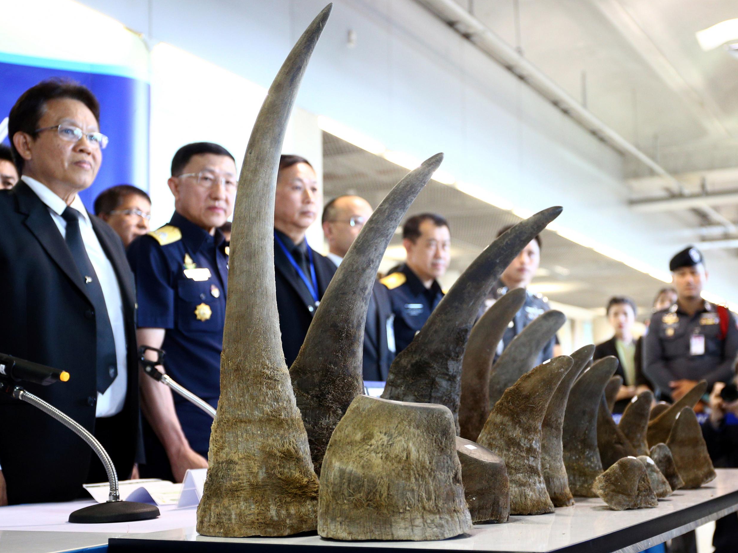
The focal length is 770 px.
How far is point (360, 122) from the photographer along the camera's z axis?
501cm

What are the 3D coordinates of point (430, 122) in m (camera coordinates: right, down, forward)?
(0.47, -1.17, 5.84)

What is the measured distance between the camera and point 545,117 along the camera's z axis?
812 centimetres

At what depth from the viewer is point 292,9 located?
4.48 metres

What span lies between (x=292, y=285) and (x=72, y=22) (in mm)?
1619

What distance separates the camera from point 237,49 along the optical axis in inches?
159

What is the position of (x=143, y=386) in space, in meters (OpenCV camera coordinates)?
(-0.61, 0.30, 2.10)

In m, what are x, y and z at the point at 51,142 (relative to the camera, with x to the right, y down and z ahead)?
(-0.81, -0.34, 1.96)

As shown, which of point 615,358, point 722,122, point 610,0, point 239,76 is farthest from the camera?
point 722,122

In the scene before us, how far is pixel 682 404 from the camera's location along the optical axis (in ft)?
5.35

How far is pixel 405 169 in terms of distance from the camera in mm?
5839

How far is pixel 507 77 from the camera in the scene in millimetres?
7247

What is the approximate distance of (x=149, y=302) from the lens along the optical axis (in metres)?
2.23

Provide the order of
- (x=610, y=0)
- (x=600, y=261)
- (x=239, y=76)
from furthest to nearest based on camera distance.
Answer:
1. (x=600, y=261)
2. (x=610, y=0)
3. (x=239, y=76)

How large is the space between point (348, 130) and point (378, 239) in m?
4.10

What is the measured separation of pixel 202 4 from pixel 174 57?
427 millimetres

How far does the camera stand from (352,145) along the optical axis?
204 inches

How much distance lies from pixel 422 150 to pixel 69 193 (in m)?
3.95

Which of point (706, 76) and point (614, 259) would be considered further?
point (614, 259)

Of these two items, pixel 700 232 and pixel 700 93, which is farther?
pixel 700 232

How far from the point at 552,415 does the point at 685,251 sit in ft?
11.7

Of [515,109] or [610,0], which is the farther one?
[515,109]

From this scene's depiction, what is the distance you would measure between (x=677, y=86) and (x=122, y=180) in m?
6.49
